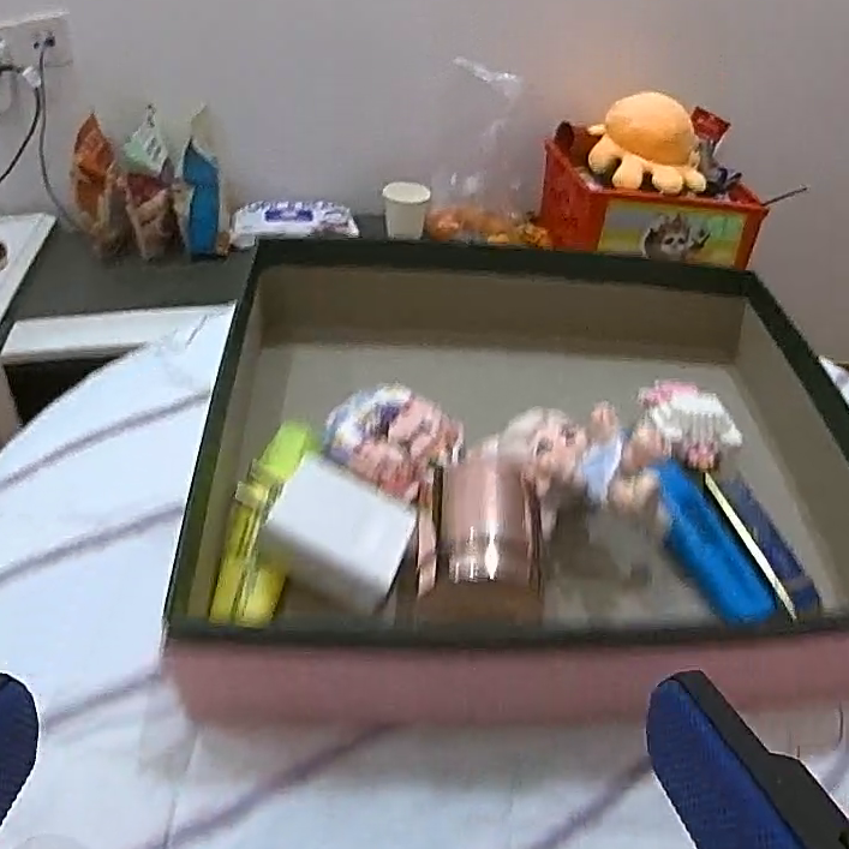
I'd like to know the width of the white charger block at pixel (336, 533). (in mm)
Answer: 49
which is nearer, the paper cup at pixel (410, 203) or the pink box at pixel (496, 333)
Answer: pink box
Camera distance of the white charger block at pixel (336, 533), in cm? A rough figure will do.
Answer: 26
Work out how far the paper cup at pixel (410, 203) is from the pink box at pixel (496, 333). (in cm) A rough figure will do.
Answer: 77
